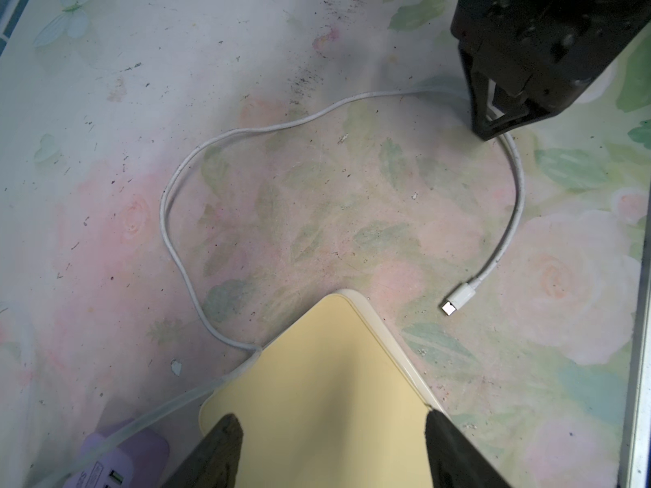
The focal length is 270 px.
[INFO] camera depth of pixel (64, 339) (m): 0.247
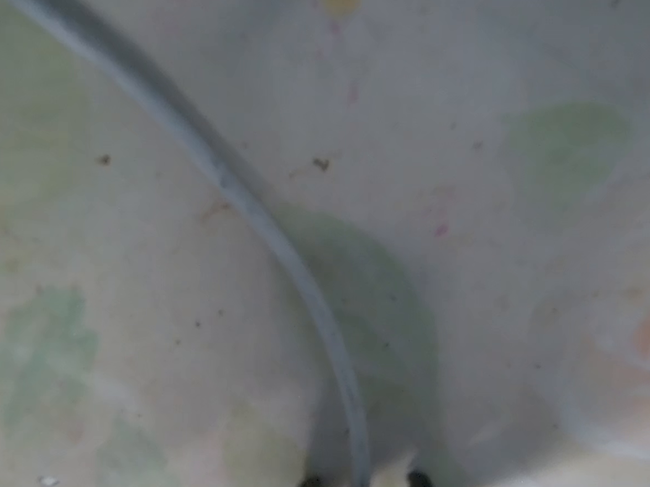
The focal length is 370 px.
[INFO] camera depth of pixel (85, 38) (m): 0.071
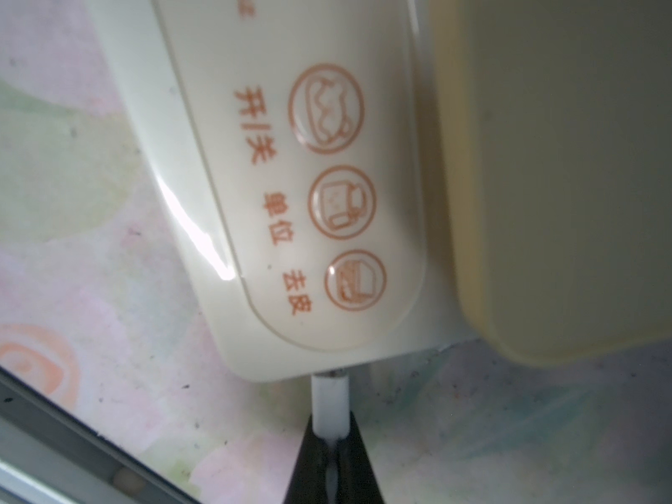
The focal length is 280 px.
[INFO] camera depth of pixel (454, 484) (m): 0.108
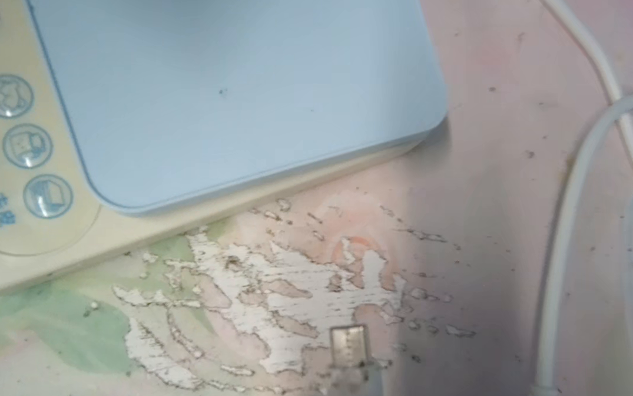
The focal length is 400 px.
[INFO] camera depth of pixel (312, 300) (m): 0.164
